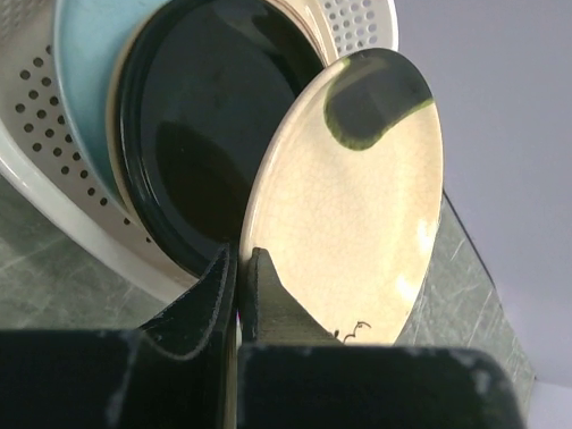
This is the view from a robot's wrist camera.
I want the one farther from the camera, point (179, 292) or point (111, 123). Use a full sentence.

Comparing how far point (179, 292) and point (111, 123) are from the camera, the farther is point (179, 292).

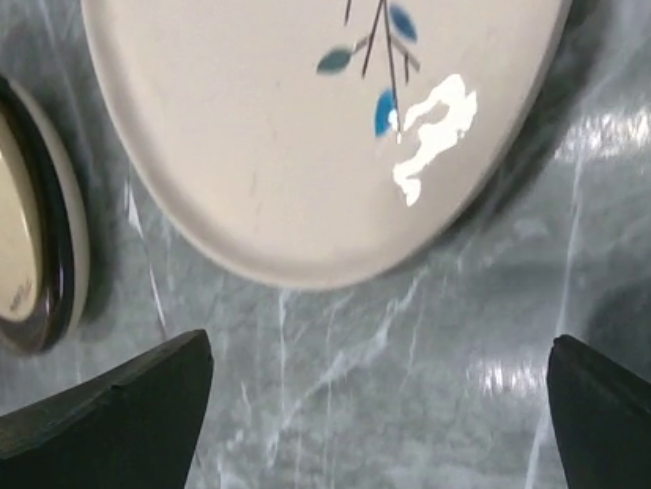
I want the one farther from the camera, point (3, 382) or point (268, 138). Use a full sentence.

Comparing how far point (3, 382) and point (268, 138) are from the camera, the farther is point (3, 382).

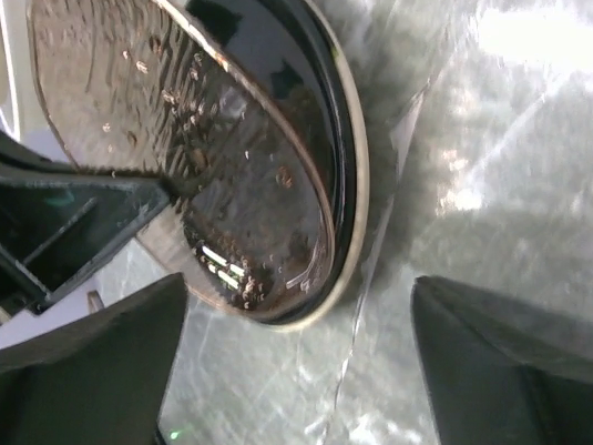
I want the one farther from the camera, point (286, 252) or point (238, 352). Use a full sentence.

Comparing how far point (286, 252) and point (238, 352) are from the camera, the farther is point (238, 352).

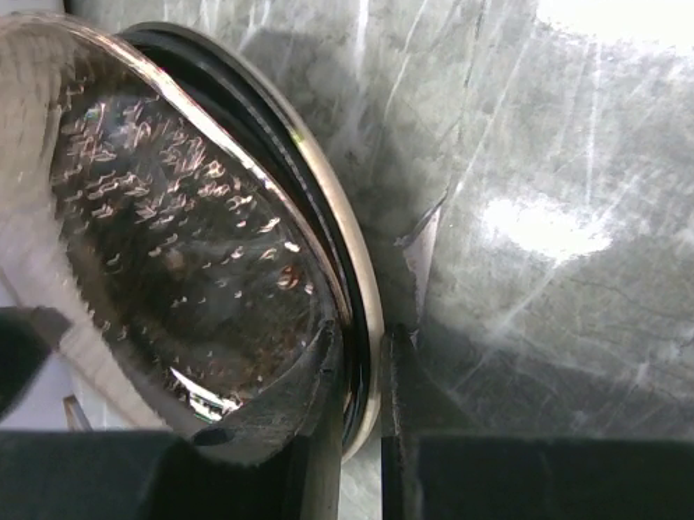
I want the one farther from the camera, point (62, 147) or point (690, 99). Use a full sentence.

Comparing how far point (62, 147) and point (690, 99) are from the camera, the farther is point (62, 147).

